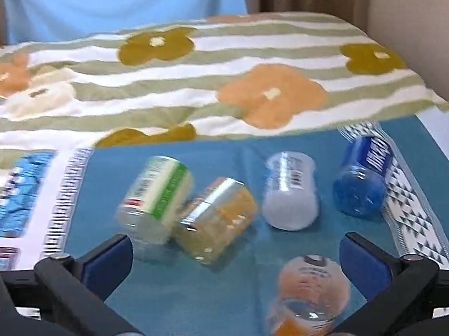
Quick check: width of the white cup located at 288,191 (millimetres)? 56 mm
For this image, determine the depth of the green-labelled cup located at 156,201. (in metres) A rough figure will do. 0.37 m
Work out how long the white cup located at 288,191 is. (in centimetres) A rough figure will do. 9 cm
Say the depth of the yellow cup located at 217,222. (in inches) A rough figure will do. 14 in
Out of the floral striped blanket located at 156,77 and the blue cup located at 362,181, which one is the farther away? the floral striped blanket
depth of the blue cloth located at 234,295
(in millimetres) 345 mm
